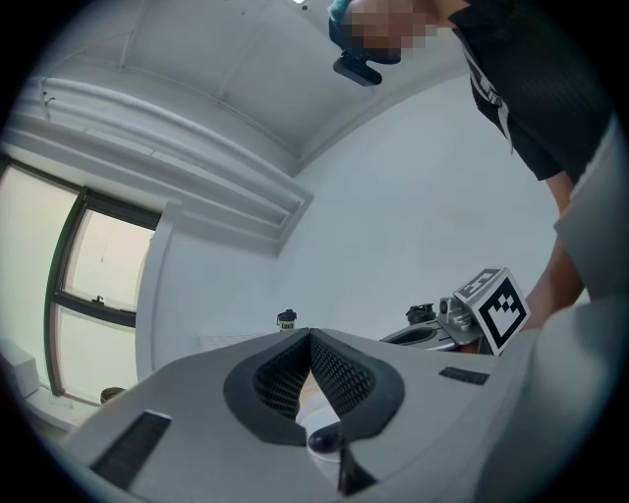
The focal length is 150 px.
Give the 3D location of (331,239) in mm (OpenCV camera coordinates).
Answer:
(116, -81, 1027)

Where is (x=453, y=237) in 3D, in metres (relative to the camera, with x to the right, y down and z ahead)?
(0.613, -0.060, 0.515)

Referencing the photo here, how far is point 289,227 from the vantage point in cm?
144.7

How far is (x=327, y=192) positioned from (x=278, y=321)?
101.7cm

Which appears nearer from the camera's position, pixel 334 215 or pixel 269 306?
pixel 334 215

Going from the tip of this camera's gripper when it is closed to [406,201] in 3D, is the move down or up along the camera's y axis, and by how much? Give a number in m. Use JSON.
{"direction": "up", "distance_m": 0.319}

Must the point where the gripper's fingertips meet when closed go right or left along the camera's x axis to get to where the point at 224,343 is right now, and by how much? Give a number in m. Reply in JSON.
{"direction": "left", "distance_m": 0.548}

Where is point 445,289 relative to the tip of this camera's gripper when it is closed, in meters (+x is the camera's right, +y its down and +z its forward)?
(0.545, 0.110, 0.389)

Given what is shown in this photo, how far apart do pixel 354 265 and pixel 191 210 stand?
1287 mm

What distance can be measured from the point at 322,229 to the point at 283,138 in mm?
1774

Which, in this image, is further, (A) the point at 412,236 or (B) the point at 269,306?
(B) the point at 269,306

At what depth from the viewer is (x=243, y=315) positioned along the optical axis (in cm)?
108.6

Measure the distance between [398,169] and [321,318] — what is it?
1062 mm

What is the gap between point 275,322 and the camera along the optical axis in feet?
4.134

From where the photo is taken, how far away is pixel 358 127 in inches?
43.59

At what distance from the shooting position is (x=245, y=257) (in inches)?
48.67

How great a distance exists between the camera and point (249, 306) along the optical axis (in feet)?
3.761

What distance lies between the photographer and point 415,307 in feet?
1.374

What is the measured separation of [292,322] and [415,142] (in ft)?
4.319

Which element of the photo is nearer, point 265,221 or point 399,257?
point 399,257

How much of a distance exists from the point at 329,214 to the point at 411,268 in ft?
2.240

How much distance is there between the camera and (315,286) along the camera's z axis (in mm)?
1023

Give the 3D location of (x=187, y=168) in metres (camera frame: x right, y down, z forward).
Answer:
(-0.986, -0.638, 0.846)

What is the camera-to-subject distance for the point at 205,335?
0.823 meters

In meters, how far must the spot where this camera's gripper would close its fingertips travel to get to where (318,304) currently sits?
0.910

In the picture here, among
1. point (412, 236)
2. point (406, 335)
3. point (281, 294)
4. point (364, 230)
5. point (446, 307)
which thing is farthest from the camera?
point (281, 294)

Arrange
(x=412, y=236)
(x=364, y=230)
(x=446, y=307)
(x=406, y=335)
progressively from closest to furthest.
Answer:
1. (x=446, y=307)
2. (x=406, y=335)
3. (x=412, y=236)
4. (x=364, y=230)
